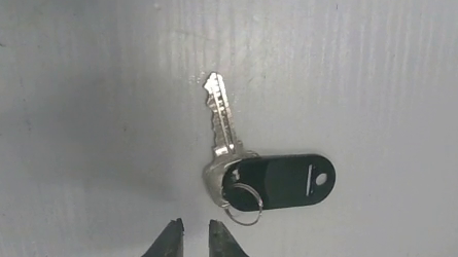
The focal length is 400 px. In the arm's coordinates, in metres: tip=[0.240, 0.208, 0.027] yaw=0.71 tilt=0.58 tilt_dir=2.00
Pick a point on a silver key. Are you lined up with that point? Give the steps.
Silver key: at (229, 147)
Going straight down, the gripper lands at: (188, 211)
Gap right in the picture ≈ 0.016 m
Gap up in the picture ≈ 0.027 m
Picture right, in the arm's axes = (cos(yaw), sin(yaw)) = (cos(0.71), sin(0.71)) = (0.758, 0.652)
Picture up, in the arm's axes = (-sin(yaw), cos(yaw)) = (-0.652, 0.758)
Move = gap right × picture right + gap up × picture up = 0.016 × (0.758, 0.652) + 0.027 × (-0.652, 0.758) = (-0.005, 0.031) m
New position = tip + move = (0.240, 0.208) + (-0.005, 0.031) = (0.235, 0.239) m
Length of the move = √((-0.005)² + 0.031²) = 0.031 m
Lined up (within 0.02 m)? 0.031 ≥ 0.02, so no
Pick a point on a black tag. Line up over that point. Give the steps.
Black tag: at (285, 180)
Going straight down, the gripper lands at: (188, 211)
Gap right in the picture ≈ 0.039 m
Gap up in the picture ≈ 0.014 m
Picture right, in the arm's axes = (cos(yaw), sin(yaw)) = (cos(0.71), sin(0.71)) = (0.758, 0.652)
Picture up, in the arm's axes = (-sin(yaw), cos(yaw)) = (-0.652, 0.758)
Move = gap right × picture right + gap up × picture up = 0.039 × (0.758, 0.652) + 0.014 × (-0.652, 0.758) = (0.020, 0.036) m
New position = tip + move = (0.240, 0.208) + (0.020, 0.036) = (0.260, 0.244) m
Length of the move = √(0.020² + 0.036²) = 0.041 m
Already lined up (within 0.02 m)? 0.041 ≥ 0.02, so no
